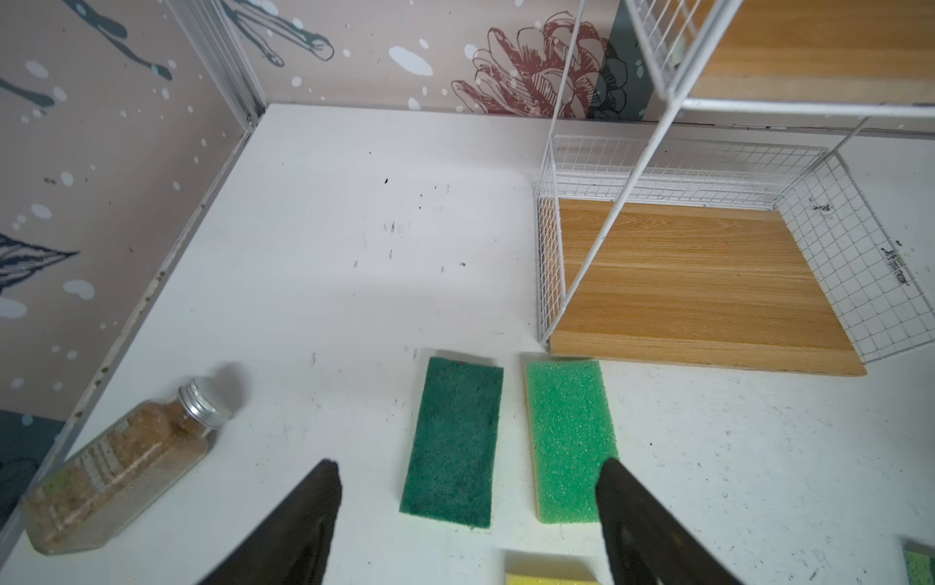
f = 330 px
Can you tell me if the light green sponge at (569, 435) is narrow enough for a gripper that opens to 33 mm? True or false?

False

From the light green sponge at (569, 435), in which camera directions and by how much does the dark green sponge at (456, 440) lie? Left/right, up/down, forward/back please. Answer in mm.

left by 93, down by 2 and back by 3

